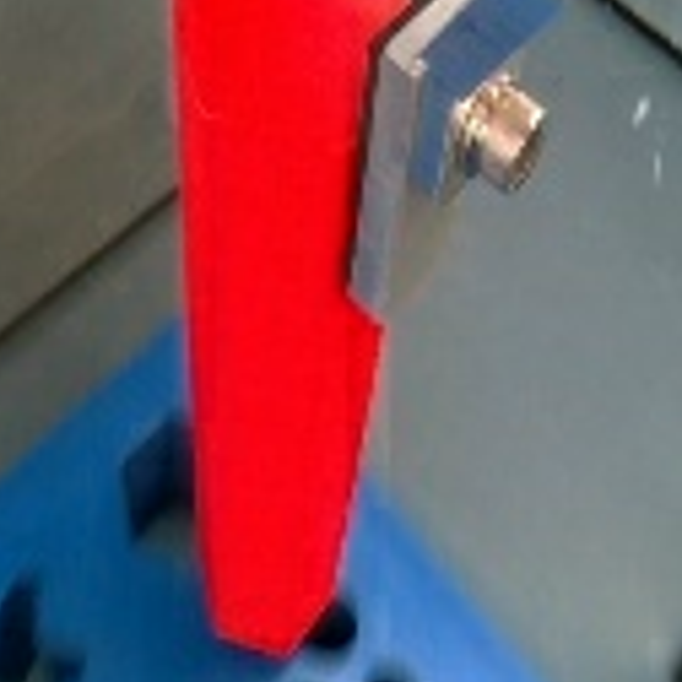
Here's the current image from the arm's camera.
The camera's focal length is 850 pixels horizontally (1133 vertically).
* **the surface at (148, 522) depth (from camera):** 0.31 meters
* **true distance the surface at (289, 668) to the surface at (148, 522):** 0.08 meters
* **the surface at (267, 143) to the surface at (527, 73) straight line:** 0.36 meters
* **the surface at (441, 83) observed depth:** 0.11 meters
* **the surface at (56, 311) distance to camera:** 0.35 meters
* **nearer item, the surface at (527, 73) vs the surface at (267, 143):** the surface at (267, 143)
